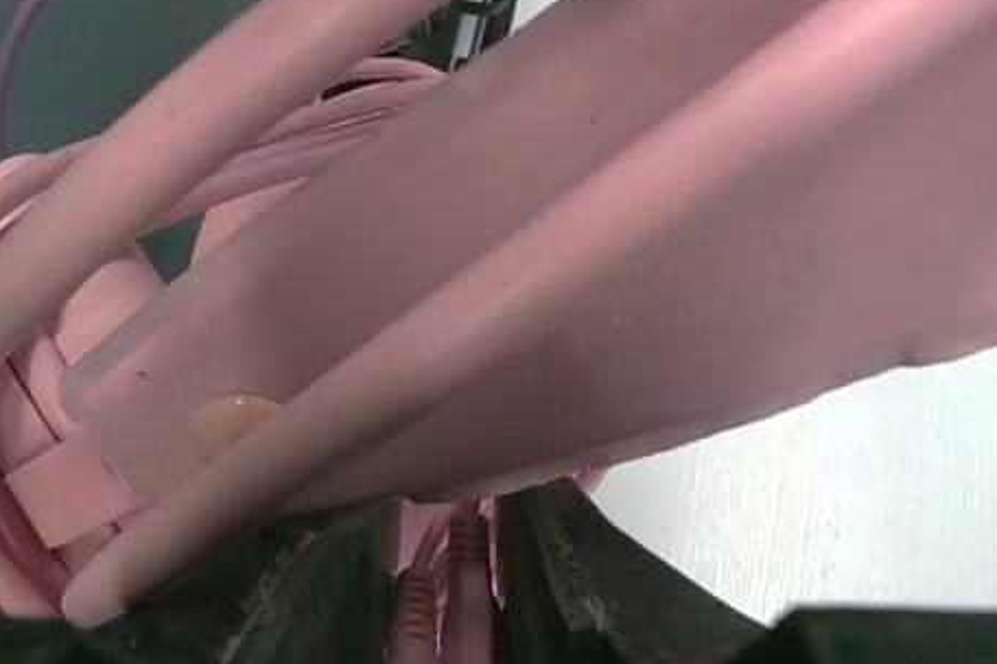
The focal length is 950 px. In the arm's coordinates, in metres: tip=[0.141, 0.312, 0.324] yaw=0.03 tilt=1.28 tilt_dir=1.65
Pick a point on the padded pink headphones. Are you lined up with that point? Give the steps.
Padded pink headphones: pixel (967, 90)
Where the gripper would land if lowered straight down: (444, 463)
Offset right in the image ≈ 0.048 m
Offset up in the image ≈ -0.004 m
Image right, in the arm's axes = (cos(yaw), sin(yaw)) = (cos(0.03), sin(0.03)) = (1.000, 0.030)
Image up, in the arm's axes = (-sin(yaw), cos(yaw)) = (-0.030, 1.000)
Move = offset right × image right + offset up × image up = 0.048 × (1.000, 0.030) + (-0.004) × (-0.030, 1.000) = (0.048, -0.003) m
Target = tip + move = (0.141, 0.312) + (0.048, -0.003) = (0.189, 0.309) m
Distance to move = √(0.048² + (-0.003)²) = 0.048 m
Lined up (within 0.02 m)? 0.048 ≥ 0.02, so no
